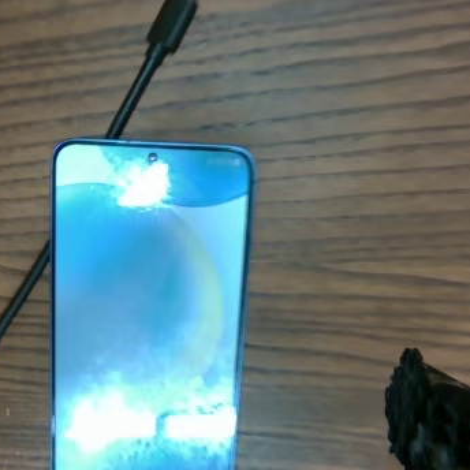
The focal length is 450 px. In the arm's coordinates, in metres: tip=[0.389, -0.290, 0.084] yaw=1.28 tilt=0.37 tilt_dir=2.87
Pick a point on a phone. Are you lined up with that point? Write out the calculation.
Phone: pixel (152, 198)
Going straight down, the gripper lands at: (184, 296)
Offset right in the image ≈ -0.013 m
Offset up in the image ≈ 0.037 m
Image right, in the arm's axes = (cos(yaw), sin(yaw)) = (cos(1.28), sin(1.28)) = (0.287, 0.958)
Image up, in the arm's axes = (-sin(yaw), cos(yaw)) = (-0.958, 0.287)
Move = offset right · image right + offset up · image up = -0.013 · (0.287, 0.958) + 0.037 · (-0.958, 0.287) = (-0.039, -0.002) m
Target = tip + move = (0.389, -0.290) + (-0.039, -0.002) = (0.350, -0.292) m
Length of the move = √((-0.039)² + (-0.002)²) = 0.039 m
Lined up (within 0.02 m)? 0.039 ≥ 0.02, so no
